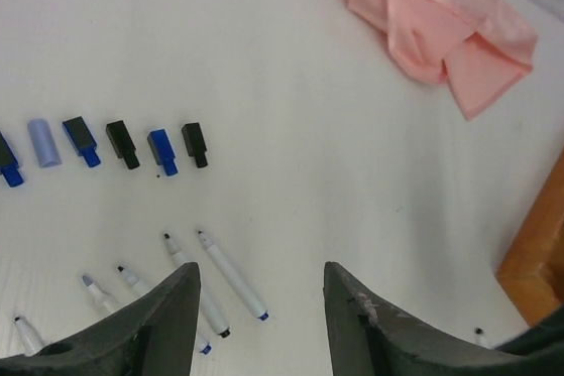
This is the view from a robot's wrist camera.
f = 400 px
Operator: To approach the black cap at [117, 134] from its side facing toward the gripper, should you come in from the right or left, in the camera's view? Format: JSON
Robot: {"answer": "right"}
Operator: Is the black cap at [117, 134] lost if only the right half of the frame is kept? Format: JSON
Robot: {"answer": "yes"}
